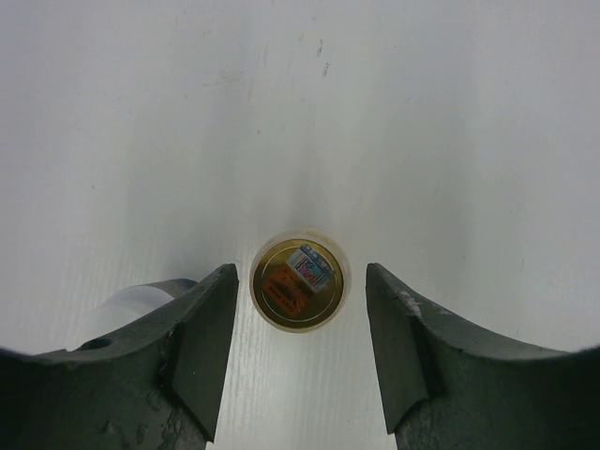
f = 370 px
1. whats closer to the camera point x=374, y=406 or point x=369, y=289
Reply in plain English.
Looks like point x=369, y=289.
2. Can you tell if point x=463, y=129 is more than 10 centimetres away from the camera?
Yes.
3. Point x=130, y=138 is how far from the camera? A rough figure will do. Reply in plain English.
25 centimetres, roughly.
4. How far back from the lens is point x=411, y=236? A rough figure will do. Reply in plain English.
24 centimetres.
